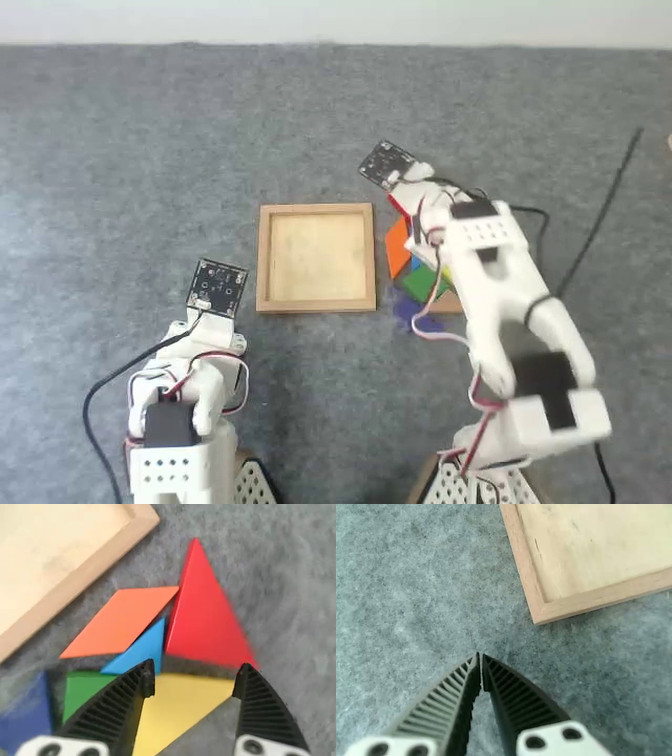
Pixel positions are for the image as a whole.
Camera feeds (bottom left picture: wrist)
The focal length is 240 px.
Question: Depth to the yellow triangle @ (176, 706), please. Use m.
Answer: Somewhere near 0.152 m.

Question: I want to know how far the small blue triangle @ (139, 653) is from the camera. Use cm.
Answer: Estimated at 14.0 cm.

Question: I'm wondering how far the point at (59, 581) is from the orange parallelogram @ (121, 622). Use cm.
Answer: approx 3.9 cm

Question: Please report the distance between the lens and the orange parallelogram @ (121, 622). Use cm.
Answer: It's roughly 13.6 cm from the lens.

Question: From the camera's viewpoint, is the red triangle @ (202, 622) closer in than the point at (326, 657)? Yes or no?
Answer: yes

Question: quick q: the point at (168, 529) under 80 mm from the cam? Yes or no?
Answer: no

